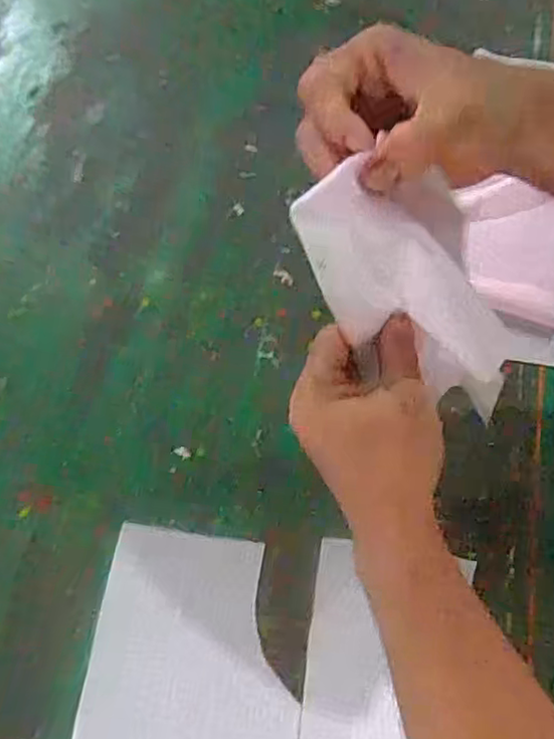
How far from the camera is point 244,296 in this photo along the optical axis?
580 millimetres

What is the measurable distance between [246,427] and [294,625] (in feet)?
0.509

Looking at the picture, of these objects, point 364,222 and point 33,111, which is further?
point 33,111

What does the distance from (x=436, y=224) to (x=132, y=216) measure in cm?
32.6

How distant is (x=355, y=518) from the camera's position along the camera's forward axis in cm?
38.5

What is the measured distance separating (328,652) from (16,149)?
0.522m

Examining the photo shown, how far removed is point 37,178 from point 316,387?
1.269ft

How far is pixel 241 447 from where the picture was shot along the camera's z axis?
0.539 m

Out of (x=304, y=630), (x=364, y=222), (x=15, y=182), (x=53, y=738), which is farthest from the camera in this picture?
(x=15, y=182)

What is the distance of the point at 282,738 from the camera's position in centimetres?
45.7

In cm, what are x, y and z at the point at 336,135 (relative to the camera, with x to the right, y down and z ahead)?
(3.2, -11.8, 34.2)

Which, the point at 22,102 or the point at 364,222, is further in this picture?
the point at 22,102

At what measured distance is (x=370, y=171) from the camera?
0.334m

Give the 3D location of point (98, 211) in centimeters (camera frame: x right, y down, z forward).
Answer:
(-15.5, -13.8, 62.0)

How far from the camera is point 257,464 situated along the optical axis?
532 mm

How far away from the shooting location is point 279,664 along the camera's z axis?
47.6 centimetres

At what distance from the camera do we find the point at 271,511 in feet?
1.693

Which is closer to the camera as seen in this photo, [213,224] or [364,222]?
[364,222]

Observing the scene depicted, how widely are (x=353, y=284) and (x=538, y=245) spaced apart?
26.0 centimetres

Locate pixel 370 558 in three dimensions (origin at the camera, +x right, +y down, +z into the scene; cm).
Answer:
(5.5, 10.9, 37.9)

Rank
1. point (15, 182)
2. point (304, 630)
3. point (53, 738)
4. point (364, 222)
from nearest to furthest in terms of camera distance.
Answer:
point (364, 222), point (304, 630), point (53, 738), point (15, 182)

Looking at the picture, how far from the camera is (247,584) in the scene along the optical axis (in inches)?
19.54

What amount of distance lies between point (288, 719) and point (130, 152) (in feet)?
1.630
